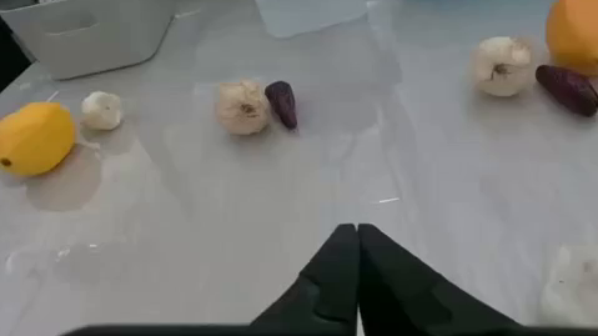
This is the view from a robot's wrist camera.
**Question:** In the camera image, with column numbers increasing rightward, does the garlic bulb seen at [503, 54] have a smaller or larger column number than the gripper?
**Answer:** Larger.

**Question:** Sweeping upward from the bottom border of the picture, would the lemon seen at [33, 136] be reached after the garlic bulb?
**Answer:** No.

**Question:** Dragging the mouse pointer from the lemon to the garlic bulb in this image, which way would it move, right or left?
**Answer:** Right.

**Question:** After a horizontal flip of this photo, the gripper would be on which side of the lemon: right or left?
**Answer:** Left.

